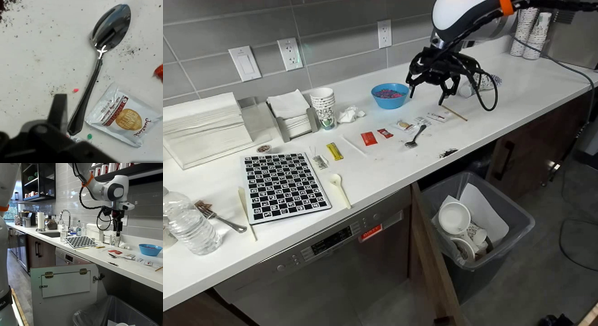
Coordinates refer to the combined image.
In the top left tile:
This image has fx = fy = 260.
How do the peanut butter packet near (126, 115) and the metal spoon near (111, 28) compare, which is closer to the camera?
the metal spoon
How wide does the hand have to open to take the peanut butter packet near (126, 115)? (in centimeters)
6.7 centimetres
